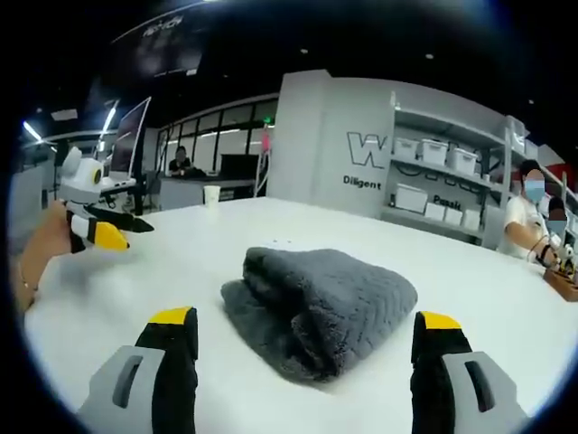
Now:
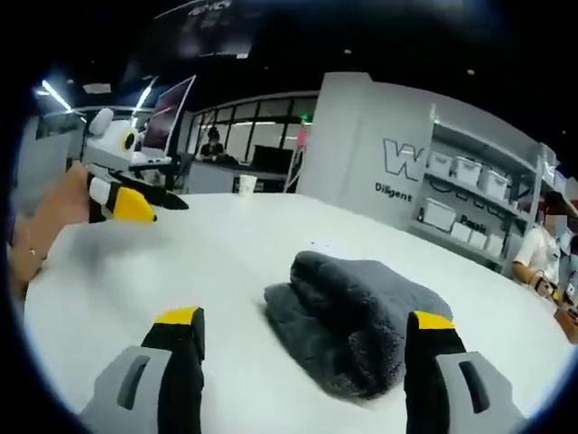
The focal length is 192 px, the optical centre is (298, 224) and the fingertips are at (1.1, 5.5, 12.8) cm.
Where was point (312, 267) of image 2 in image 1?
[257, 262]
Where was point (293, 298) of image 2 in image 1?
[246, 293]
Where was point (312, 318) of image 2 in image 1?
[263, 308]
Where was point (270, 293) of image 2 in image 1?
[225, 290]
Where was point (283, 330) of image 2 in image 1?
[238, 321]
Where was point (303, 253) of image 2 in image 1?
[251, 249]
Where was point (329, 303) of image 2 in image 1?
[273, 292]
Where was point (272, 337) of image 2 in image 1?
[230, 329]
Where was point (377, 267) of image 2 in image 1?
[330, 254]
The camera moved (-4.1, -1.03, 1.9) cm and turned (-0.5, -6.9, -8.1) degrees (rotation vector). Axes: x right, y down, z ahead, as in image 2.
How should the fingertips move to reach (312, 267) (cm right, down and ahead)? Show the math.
Match in image 1: (257, 262)
Lens distortion: small
With the camera's turn undone = (257, 262) rotated by (0.5, 6.9, 8.1) degrees = (276, 255)
Disparity in x = 276 - 312 = -36 px
Pixels from centre = 276 - 298 = -22 px
Depth = (focal length * move right - pixels from centre * move ahead) / disparity = (192 * (-4.1) - (-22) * 1.9) / (-36) = (-787.2 - (-41.8)) / (-36) = -745.4 / (-36) = 20.7 cm
Right of the camera = (x - centre x) * depth / focal length = (312 - 298) * 20.7 / 192 = 1.5 cm
Down from the camera = (y - centre y) * depth / focal length = (267 - 224) * 20.7 / 192 = 4.6 cm
From the fingertips = (right, down, depth) - fingertips = (1.5, 4.6, 20.7) - (1.1, 5.5, 12.8) = (0.4, -0.9, 7.9) cm
Between the fingers? no
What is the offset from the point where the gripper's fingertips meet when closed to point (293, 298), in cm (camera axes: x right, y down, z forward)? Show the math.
Match in image 1: (246, 293)
Lens distortion: too large to triangulate
Depth by eye: about 19.9 cm
Right of the camera: about -0.6 cm
Down from the camera: about 8.1 cm
From the fingertips = (right, down, depth) - fingertips = (-0.6, 8.1, 19.9) - (1.1, 5.5, 12.8) = (-1.7, 2.6, 7.1) cm
Between the fingers? no
